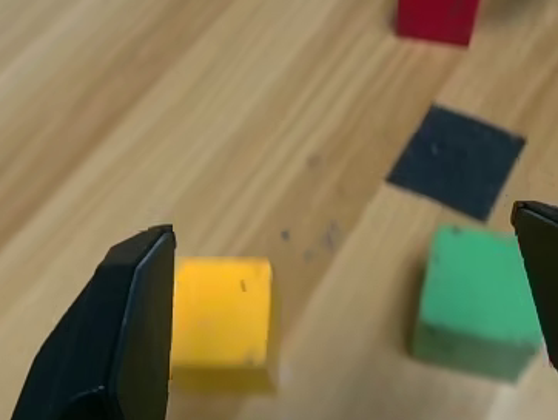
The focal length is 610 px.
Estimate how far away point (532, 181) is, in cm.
27.6
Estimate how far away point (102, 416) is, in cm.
7.9
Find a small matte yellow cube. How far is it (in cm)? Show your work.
Position in the image: (222, 314)
Edges: (225, 257), (225, 391)
Size in pixels = 391 − 257 = 134 px
True size ≈ 4.9 cm
Distance = focal length × true size ÷ size in pixels = 610 × 4.9 ÷ 134 = 22.3 cm
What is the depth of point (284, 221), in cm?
27.8
